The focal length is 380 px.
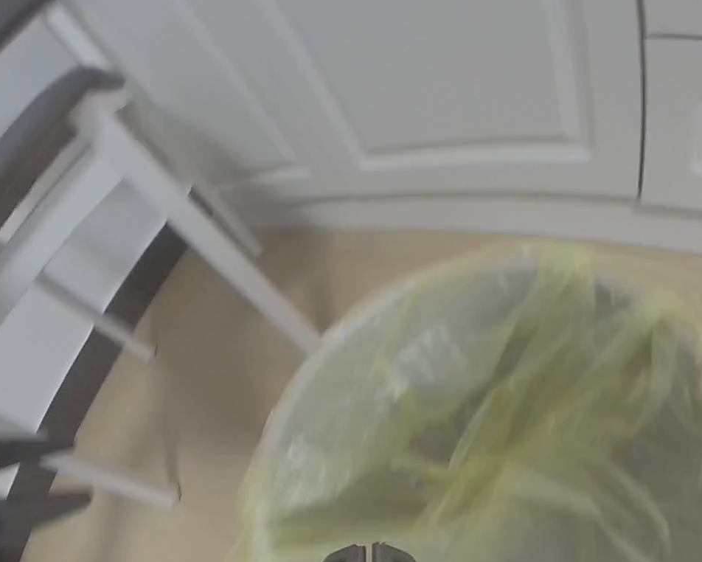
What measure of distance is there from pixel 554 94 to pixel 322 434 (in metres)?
0.362

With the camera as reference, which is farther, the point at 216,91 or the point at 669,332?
the point at 216,91

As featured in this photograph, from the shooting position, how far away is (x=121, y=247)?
854 millimetres

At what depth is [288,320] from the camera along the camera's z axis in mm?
440

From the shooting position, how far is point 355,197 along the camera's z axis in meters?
0.617

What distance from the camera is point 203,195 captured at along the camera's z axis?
2.262ft

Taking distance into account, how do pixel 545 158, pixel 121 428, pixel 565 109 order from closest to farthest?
pixel 565 109
pixel 545 158
pixel 121 428

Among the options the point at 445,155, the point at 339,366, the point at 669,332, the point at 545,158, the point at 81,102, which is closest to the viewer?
the point at 669,332

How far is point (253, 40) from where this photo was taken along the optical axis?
43.4 centimetres

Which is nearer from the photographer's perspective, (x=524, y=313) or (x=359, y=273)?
(x=524, y=313)

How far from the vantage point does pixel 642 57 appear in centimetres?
25.3

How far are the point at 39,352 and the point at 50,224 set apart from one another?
0.668 m

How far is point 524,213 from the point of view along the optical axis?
479 mm

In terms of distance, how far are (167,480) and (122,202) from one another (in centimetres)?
64.3

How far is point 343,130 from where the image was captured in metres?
0.503

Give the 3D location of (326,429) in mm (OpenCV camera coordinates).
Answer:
(-14, 83, 204)

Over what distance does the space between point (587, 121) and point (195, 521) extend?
686mm

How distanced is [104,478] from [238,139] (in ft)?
1.778

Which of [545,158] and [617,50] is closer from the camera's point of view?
[617,50]

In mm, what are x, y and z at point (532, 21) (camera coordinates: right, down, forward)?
(151, -229, 286)

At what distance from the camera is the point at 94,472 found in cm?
40.2

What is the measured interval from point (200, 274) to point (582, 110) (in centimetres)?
80.3

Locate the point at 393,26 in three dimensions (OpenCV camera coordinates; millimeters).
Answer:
(40, -254, 352)
